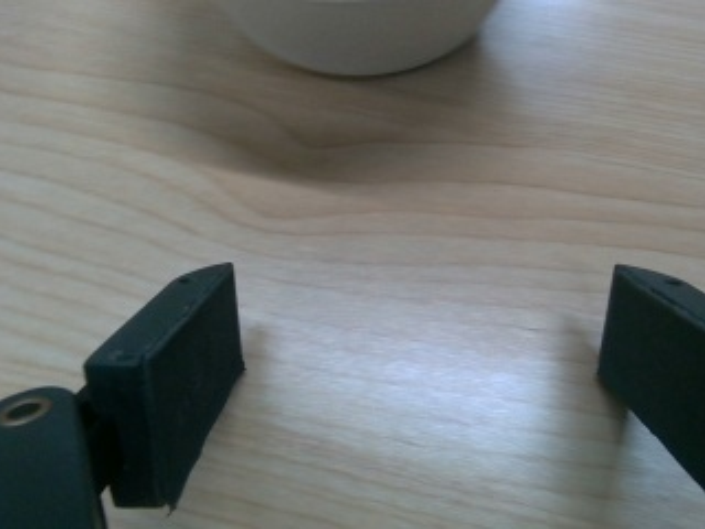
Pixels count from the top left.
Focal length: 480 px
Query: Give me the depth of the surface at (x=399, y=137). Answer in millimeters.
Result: 133 millimeters
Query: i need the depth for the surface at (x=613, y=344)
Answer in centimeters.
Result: 8.5 centimeters
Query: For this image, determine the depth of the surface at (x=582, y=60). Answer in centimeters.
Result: 14.6 centimeters
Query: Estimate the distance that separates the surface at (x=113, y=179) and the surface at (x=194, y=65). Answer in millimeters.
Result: 47 millimeters
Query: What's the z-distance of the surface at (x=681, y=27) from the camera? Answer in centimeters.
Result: 15.2 centimeters
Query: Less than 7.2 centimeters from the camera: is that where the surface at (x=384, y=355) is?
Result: no
